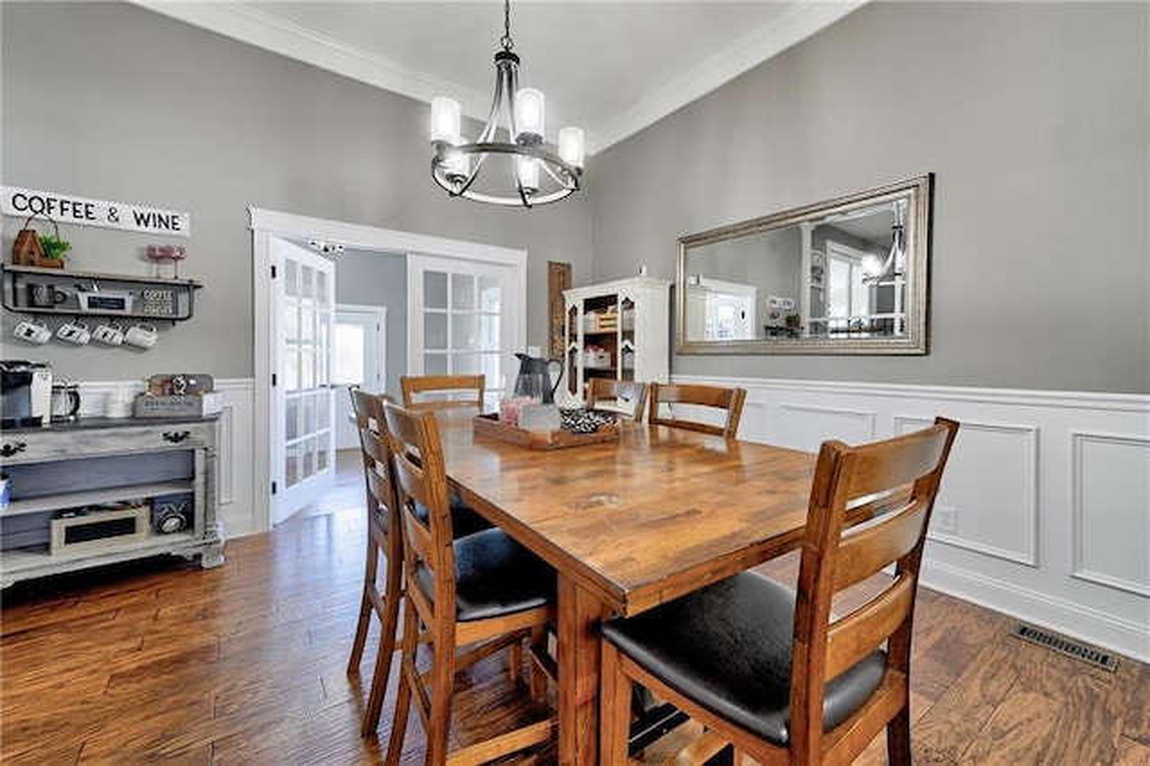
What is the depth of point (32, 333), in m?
2.447
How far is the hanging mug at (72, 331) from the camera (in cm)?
254.3
